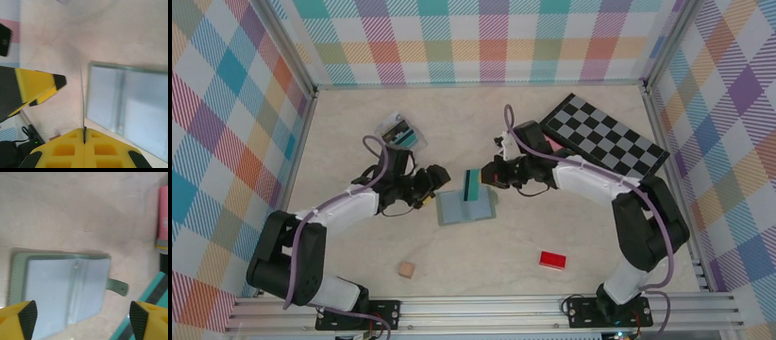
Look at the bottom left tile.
the open card holder at (59, 280) camera distance (centimetres) ... 16
the surface at (103, 273) camera distance (centimetres) ... 23
the surface at (78, 301) camera distance (centimetres) ... 20
the surface at (76, 212) camera distance (centimetres) ... 16
